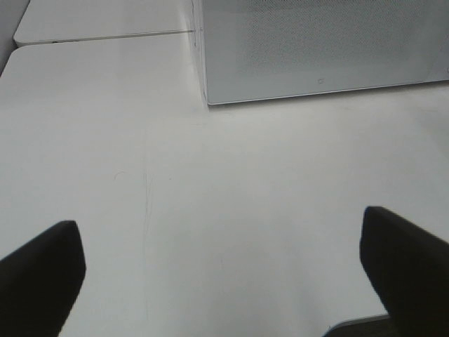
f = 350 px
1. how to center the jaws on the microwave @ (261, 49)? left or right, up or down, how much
2.2in right, then 1.5in up
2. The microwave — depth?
18.0in
